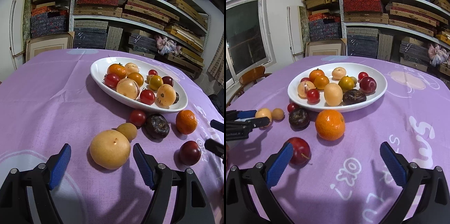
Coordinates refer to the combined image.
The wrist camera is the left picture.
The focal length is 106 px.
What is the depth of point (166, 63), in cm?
106.4
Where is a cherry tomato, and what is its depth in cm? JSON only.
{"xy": [137, 117], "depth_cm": 15.6}
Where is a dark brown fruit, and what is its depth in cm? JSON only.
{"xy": [157, 126], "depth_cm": 14.8}
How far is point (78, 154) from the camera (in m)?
0.13
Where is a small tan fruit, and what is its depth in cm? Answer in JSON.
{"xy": [127, 131], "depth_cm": 13.4}
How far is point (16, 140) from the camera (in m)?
0.12
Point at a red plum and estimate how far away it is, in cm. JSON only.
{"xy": [190, 152], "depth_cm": 10.8}
